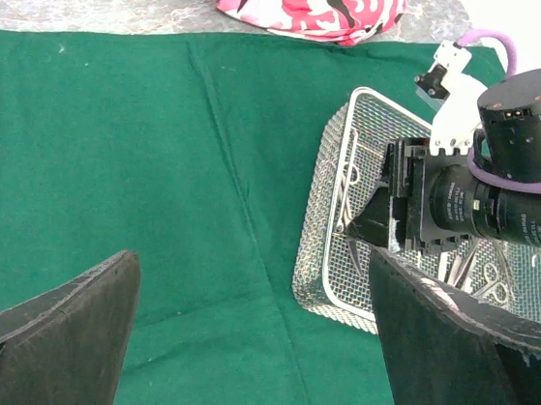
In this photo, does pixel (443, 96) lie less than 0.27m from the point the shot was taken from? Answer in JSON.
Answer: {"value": false}
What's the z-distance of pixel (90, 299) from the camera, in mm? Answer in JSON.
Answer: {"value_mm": 102}
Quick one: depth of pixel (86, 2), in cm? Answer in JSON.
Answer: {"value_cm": 42.0}
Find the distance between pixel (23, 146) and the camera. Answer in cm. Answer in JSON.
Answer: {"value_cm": 34.6}
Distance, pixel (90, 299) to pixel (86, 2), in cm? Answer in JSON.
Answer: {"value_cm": 41.7}
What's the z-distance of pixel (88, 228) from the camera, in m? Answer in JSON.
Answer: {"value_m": 0.349}
